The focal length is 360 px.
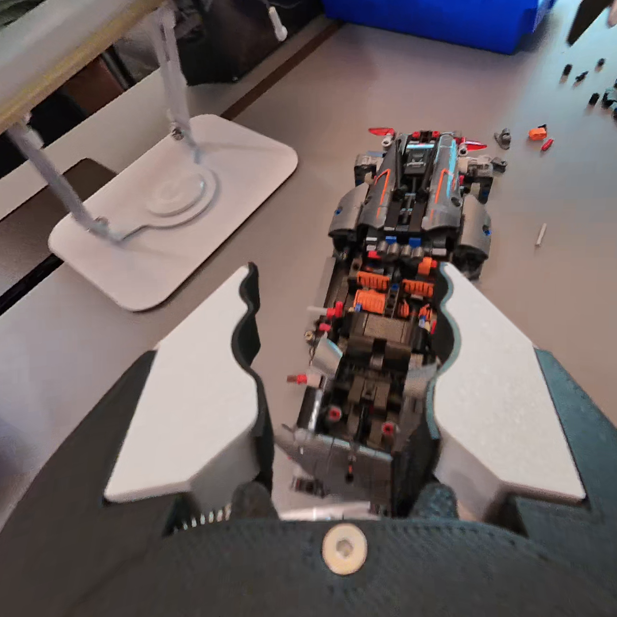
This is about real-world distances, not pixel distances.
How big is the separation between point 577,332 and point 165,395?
0.271 m

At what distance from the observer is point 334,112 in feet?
1.305

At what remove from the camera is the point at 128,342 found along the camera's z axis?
12.19 inches

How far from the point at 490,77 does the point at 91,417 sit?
481 mm

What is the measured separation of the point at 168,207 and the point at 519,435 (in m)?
0.360

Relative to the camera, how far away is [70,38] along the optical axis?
0.682 feet

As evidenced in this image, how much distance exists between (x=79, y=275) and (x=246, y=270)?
0.296 metres

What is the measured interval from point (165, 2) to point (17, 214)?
0.928 ft

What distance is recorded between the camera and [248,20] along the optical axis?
0.432 metres

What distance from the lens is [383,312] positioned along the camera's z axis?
24.7 centimetres

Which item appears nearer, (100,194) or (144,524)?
(144,524)

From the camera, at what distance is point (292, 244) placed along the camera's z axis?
32.3 cm

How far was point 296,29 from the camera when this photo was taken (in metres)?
0.487

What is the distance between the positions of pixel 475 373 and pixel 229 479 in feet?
0.186

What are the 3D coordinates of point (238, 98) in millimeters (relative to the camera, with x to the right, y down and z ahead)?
(-82, -257, 443)

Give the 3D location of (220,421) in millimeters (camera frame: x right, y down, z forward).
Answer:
(-17, 22, 74)

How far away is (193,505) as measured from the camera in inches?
2.59

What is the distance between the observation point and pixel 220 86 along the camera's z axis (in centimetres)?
46.2

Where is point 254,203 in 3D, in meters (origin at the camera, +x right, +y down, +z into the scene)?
(-0.050, -0.102, 0.351)
